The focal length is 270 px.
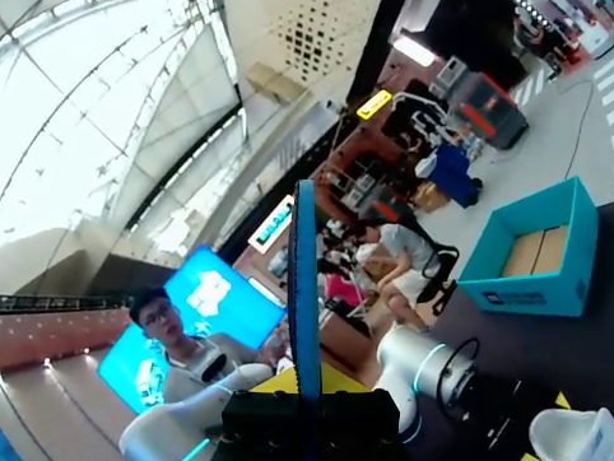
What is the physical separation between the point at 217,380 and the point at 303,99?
6.55m

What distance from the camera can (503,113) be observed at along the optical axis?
2.75 meters

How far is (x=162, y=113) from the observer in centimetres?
419.3

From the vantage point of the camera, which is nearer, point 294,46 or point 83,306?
point 83,306

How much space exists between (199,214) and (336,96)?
14.680ft

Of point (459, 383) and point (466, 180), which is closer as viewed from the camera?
point (459, 383)

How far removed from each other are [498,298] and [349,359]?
107.61 inches

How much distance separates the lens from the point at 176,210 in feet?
18.72

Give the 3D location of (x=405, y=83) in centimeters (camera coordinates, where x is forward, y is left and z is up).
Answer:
(548.1, -231.4, 363.1)

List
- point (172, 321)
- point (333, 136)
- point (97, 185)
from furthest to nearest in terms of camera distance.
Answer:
point (333, 136) > point (97, 185) > point (172, 321)

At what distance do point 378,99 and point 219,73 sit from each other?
3593 mm

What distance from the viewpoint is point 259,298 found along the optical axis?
1.48 meters

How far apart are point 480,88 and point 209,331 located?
4.16 metres

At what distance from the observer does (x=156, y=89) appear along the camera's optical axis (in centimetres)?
372.3

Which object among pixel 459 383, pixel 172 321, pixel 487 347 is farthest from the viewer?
pixel 172 321

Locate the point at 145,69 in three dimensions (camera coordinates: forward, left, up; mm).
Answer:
(3246, 2613, 2764)

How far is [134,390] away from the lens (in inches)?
40.75

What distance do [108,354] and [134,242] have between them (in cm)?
483.9

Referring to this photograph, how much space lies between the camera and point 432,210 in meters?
4.66

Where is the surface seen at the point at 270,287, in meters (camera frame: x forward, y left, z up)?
(6.639, 0.923, -1.422)

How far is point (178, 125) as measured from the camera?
473.8 centimetres

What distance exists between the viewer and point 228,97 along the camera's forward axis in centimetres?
542.3
